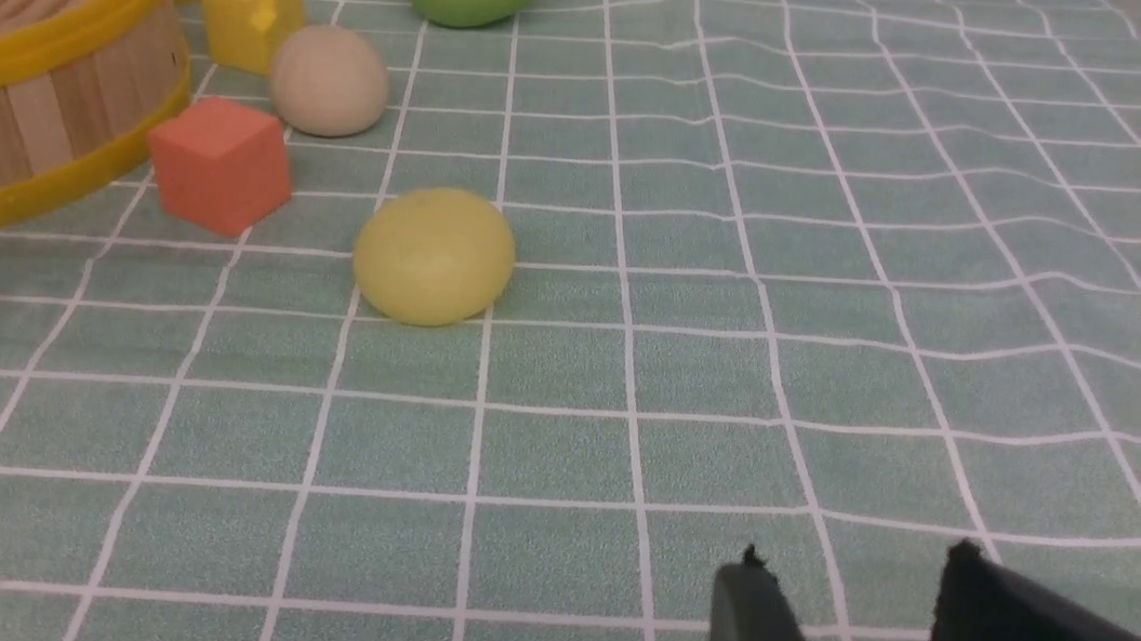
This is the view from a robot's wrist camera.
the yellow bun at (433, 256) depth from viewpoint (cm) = 29.6
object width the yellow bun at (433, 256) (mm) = 51
